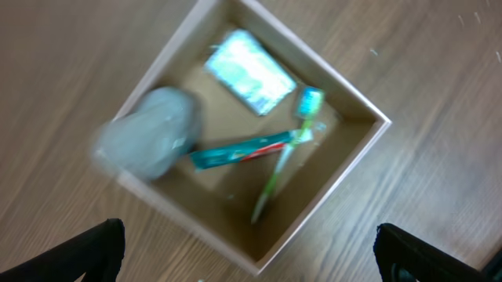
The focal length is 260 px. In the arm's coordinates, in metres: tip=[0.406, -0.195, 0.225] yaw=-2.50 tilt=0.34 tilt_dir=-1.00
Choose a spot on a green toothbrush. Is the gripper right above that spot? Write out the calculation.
Green toothbrush: at (312, 98)
Spot straight below the gripper: (247, 148)
Gap right in the picture ≈ 0.071 m
Gap up in the picture ≈ 0.060 m
Picture right, in the arm's axes = (cos(yaw), sin(yaw)) = (cos(-2.50), sin(-2.50)) = (-0.801, -0.598)
Picture up, in the arm's axes = (-sin(yaw), cos(yaw)) = (0.598, -0.801)
Move = gap right × picture right + gap up × picture up = 0.071 × (-0.801, -0.598) + 0.060 × (0.598, -0.801) = (-0.021, -0.091) m
Goal = tip + move = (0.406, -0.195) + (-0.021, -0.091) = (0.385, -0.286) m
Distance to move = √((-0.021)² + (-0.091)²) = 0.093 m
Lined up (within 0.02 m)? 0.093 ≥ 0.02, so no
